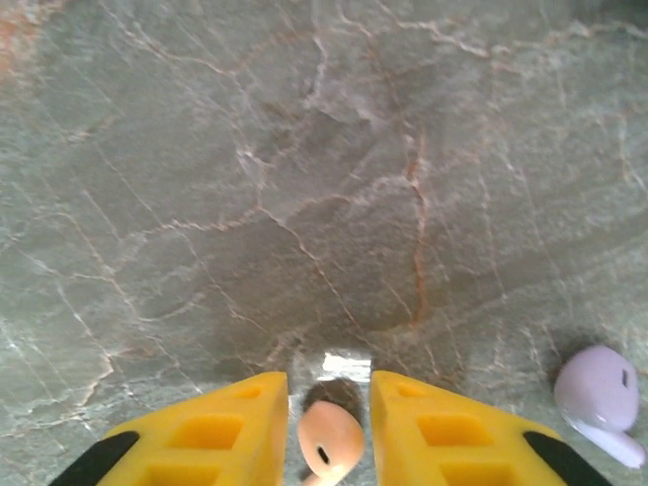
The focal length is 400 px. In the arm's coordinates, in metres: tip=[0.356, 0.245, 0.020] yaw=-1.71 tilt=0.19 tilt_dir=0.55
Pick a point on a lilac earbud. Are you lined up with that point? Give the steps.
Lilac earbud: pixel (597, 389)
Going straight down, the gripper lands at: (330, 382)
Gap right in the image ~ 0.055 m
Gap up in the image ~ 0.009 m
Image right, in the arm's axes = (cos(yaw), sin(yaw)) = (cos(-1.71), sin(-1.71)) = (-0.139, -0.990)
Image up, in the arm's axes = (-sin(yaw), cos(yaw)) = (0.990, -0.139)
Move = gap right * image right + gap up * image up = 0.055 * (-0.139, -0.990) + 0.009 * (0.990, -0.139) = (0.001, -0.056) m
New position = tip + move = (0.356, 0.245) + (0.001, -0.056) = (0.357, 0.189) m
Distance to move = sqrt(0.001**2 + (-0.056)**2) = 0.056 m
Lined up (within 0.02 m)? 0.056 >= 0.02, so no
